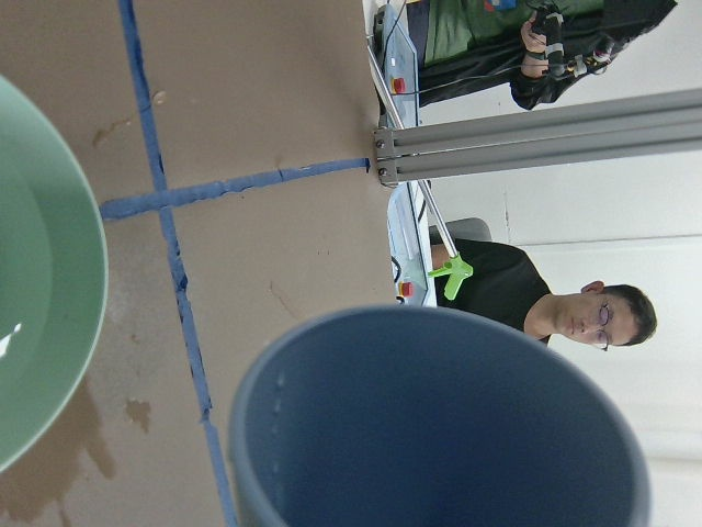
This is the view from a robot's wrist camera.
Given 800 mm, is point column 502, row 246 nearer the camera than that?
No

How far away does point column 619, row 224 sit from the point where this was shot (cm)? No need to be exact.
~233 cm

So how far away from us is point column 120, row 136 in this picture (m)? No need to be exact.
~0.25 m

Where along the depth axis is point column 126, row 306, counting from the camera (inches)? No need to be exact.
~10 in

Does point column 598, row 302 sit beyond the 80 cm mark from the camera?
Yes

